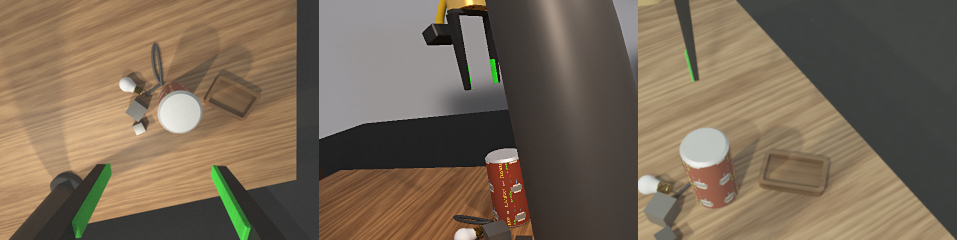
What distance is the block at (137,109) from the camera at, in inches? Reply in plain English.
Answer: About 11.7 inches from the camera.
How far does the spot at pixel (92,46) lie from the point of view of this shot, in inches? Reply in plain English.
Answer: It's about 11.4 inches away.
Checking: how far is the can at (178,108) from my camera right now, in inches? Reply in plain English.
Answer: 8.1 inches.
